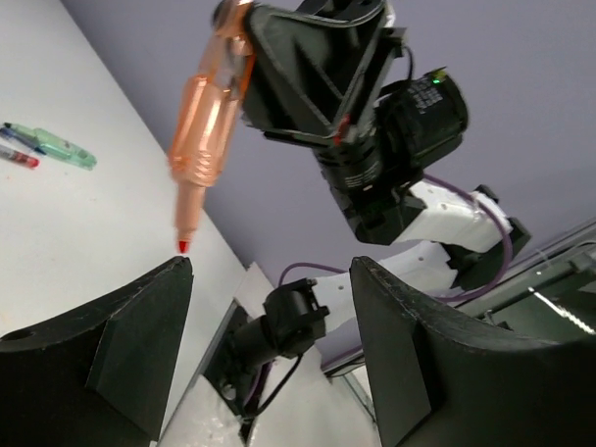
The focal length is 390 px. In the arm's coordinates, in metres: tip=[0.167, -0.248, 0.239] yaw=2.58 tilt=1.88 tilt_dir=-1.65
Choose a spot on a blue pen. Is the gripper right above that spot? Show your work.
Blue pen: pixel (6, 132)
Spot straight below the gripper: left of the image
Error right in the image ≈ -0.183 m (measured parallel to the ground, though from here the point appears right of the landing spot)
Error up in the image ≈ 0.261 m
Image right, in the arm's axes = (cos(yaw), sin(yaw)) = (cos(2.58), sin(2.58)) = (-0.846, 0.533)
Image up, in the arm's axes = (-sin(yaw), cos(yaw)) = (-0.533, -0.846)
Move = error right · image right + error up · image up = -0.183 · (-0.846, 0.533) + 0.261 · (-0.533, -0.846) = (0.016, -0.318) m
New position = tip + move = (0.167, -0.248) + (0.016, -0.318) = (0.183, -0.566) m
Length of the move = √(0.016² + (-0.318)²) = 0.318 m
Lined up (within 0.02 m)? 0.318 ≥ 0.02, so no
